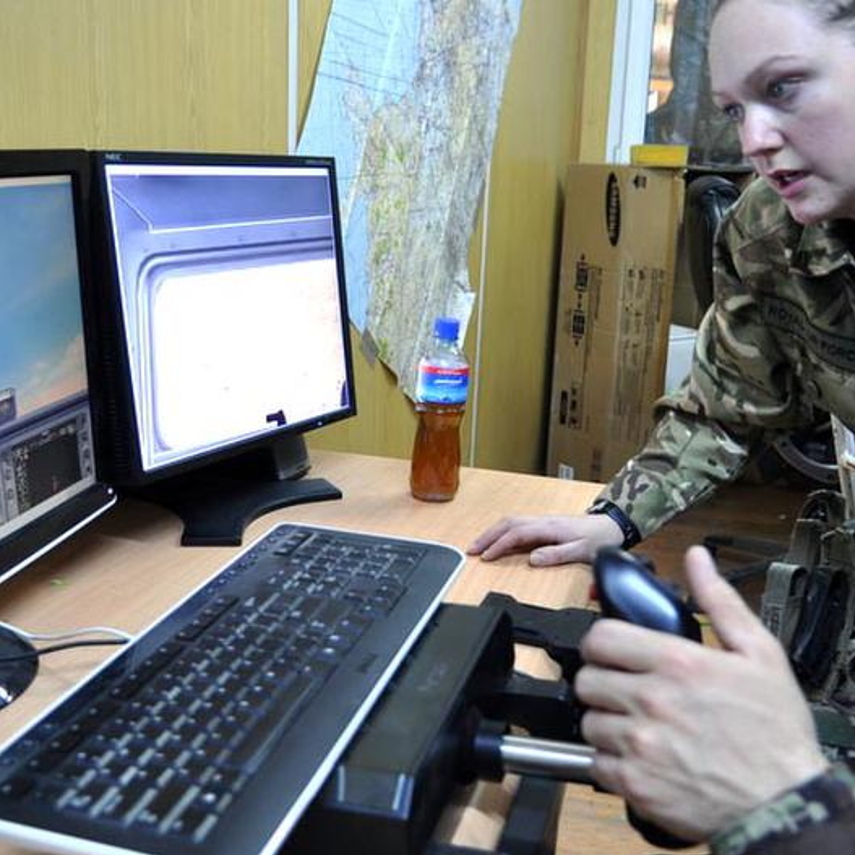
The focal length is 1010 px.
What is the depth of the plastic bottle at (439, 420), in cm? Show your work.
Edges: (446, 316), (435, 502)
Physical size ≈ 24.7 cm
Size in pixels = √((446 - 435)² + (502 - 316)²) = 186 px
Depth = focal length · physical size / size in pixels = 1010 · 24.7 / 186 = 134.1 cm
